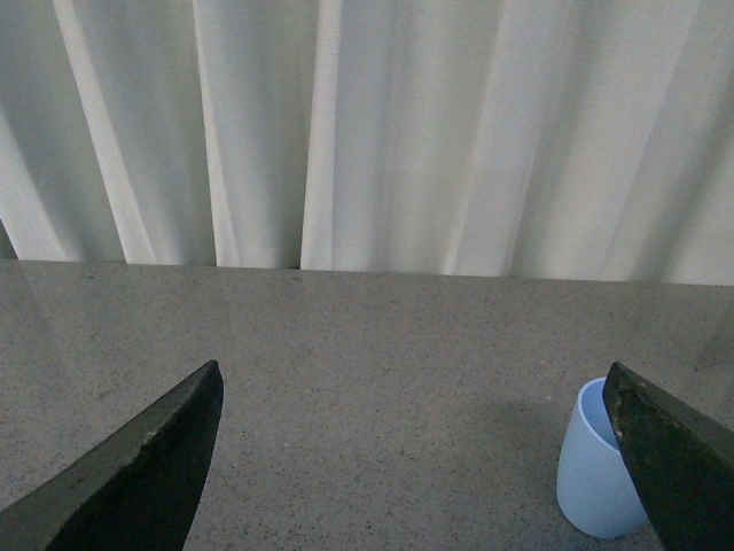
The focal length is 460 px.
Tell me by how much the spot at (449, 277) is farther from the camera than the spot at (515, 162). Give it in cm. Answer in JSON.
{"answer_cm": 9.8}
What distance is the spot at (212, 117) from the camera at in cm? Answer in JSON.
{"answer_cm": 51.8}
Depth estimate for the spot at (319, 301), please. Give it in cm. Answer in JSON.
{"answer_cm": 59.9}
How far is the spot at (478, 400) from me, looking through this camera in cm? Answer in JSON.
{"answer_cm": 45.2}
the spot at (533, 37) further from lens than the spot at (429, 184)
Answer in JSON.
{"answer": false}
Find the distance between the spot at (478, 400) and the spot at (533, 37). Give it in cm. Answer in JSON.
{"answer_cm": 38.5}
